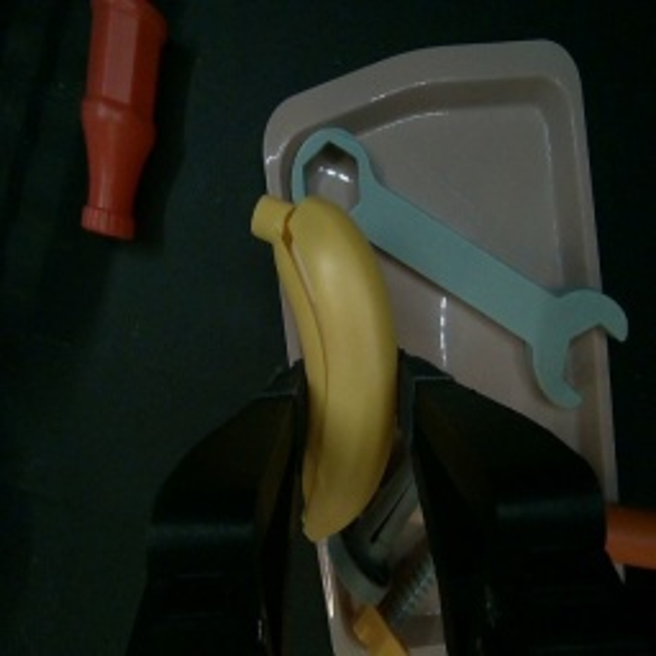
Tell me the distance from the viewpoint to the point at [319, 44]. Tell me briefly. Depth: 190 mm.
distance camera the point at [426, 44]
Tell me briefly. It's 189 mm away.
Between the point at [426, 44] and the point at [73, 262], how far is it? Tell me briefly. Around 189 mm.
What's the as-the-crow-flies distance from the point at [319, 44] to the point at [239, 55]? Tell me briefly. Roughly 38 mm.
